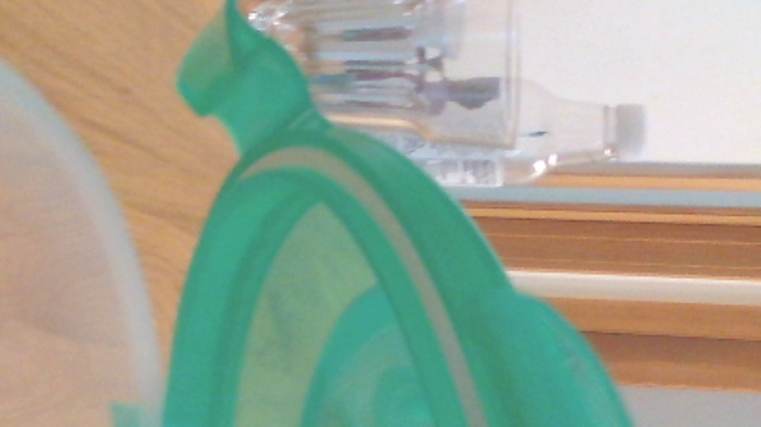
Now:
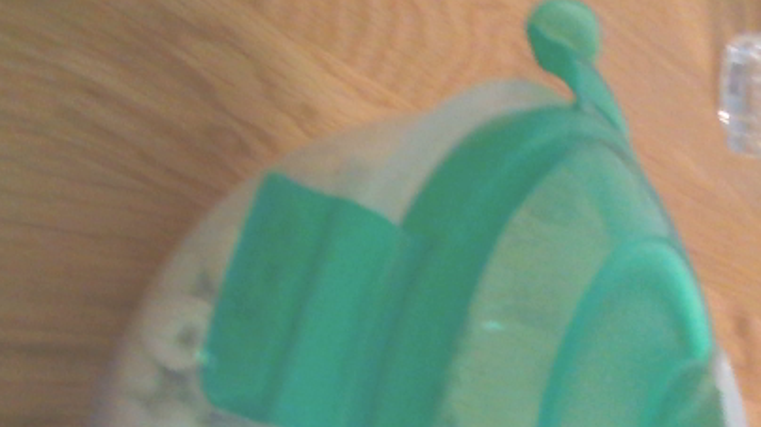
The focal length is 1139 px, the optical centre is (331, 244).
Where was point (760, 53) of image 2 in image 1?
[281, 20]
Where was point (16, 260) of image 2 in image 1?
out of view
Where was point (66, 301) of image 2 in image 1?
out of view
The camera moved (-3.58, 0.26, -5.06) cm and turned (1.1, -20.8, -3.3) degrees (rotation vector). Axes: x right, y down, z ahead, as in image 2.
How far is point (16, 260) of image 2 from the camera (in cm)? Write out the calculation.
Same point in image 1: out of view, so can't triangulate
Depth ≈ 22.8 cm
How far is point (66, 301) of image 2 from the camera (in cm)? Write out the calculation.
Same point in image 1: out of view, so can't triangulate
Depth ≈ 24.0 cm
